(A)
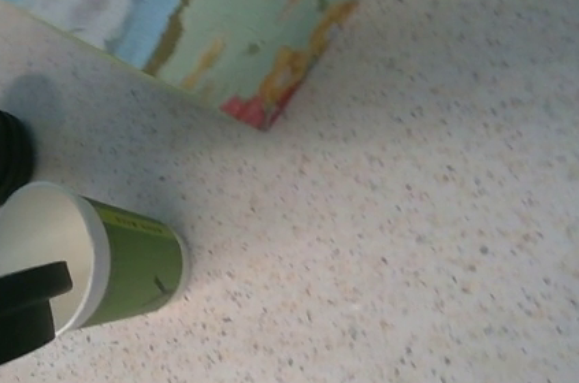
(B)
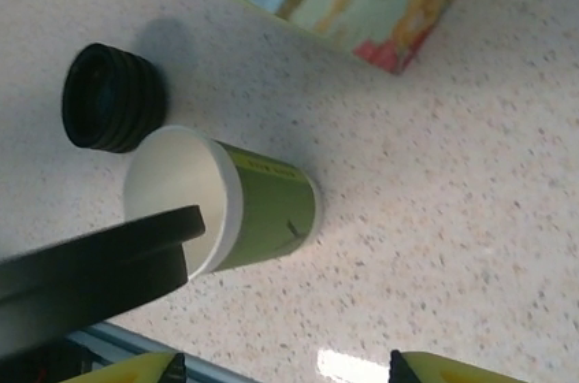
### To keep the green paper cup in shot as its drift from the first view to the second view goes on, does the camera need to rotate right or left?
right

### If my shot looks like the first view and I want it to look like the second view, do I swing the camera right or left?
left

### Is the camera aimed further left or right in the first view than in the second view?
right

